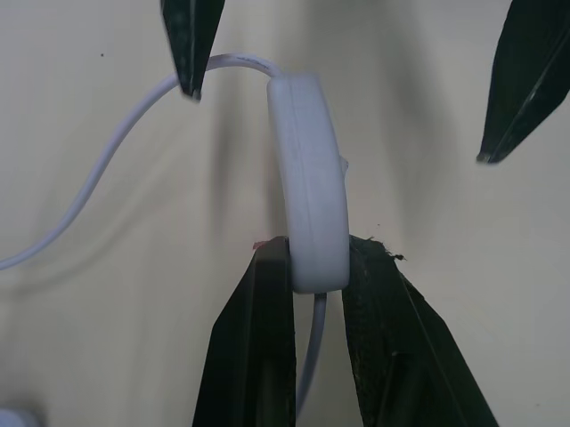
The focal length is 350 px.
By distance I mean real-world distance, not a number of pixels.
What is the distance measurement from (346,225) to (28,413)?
140 millimetres

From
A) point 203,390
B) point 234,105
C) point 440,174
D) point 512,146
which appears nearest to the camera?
point 203,390

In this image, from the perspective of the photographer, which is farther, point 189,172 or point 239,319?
point 189,172

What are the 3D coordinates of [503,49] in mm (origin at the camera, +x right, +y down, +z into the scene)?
(58, -44, 91)

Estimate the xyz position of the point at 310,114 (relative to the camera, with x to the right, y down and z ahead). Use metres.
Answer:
(0.006, -0.023, 0.080)

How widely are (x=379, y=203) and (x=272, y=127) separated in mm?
76

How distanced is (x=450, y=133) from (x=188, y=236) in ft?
0.404

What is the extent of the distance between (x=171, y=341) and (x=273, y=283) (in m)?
0.081

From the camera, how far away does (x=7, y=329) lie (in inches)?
5.71

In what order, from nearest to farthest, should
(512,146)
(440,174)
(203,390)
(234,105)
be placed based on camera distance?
(203,390)
(512,146)
(440,174)
(234,105)

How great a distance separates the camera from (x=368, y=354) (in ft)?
0.231

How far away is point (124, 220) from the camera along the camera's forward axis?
0.525ft

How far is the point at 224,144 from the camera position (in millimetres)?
170

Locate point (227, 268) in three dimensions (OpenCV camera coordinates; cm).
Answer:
(-2.3, 2.2, 14.3)

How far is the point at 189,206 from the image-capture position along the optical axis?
0.158 metres

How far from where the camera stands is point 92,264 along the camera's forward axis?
152 millimetres

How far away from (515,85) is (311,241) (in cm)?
6.3

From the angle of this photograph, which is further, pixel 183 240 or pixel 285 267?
pixel 183 240

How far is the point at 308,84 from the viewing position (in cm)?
8.4

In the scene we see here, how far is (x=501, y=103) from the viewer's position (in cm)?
8.8

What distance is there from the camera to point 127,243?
155mm

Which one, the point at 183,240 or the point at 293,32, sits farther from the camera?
the point at 293,32
